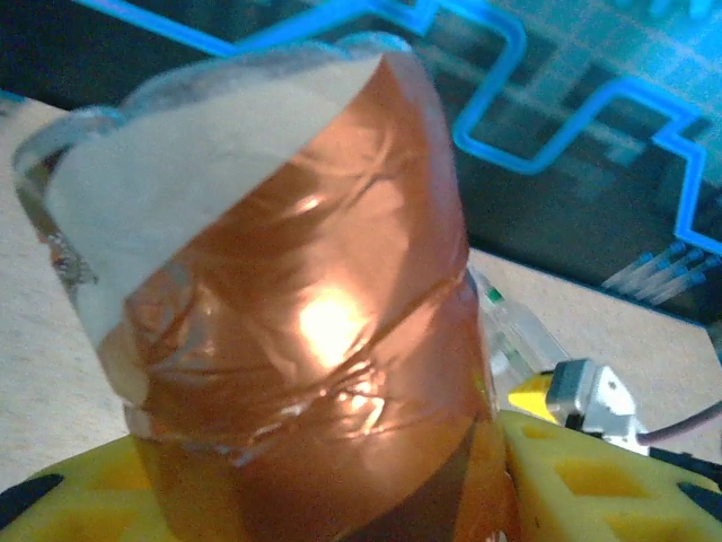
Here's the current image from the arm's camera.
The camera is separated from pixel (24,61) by 49 cm.
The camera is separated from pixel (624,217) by 61 cm.
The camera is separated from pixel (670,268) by 69 cm.
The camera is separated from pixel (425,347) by 6 cm.
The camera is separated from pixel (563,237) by 65 cm.
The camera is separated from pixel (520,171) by 56 cm.
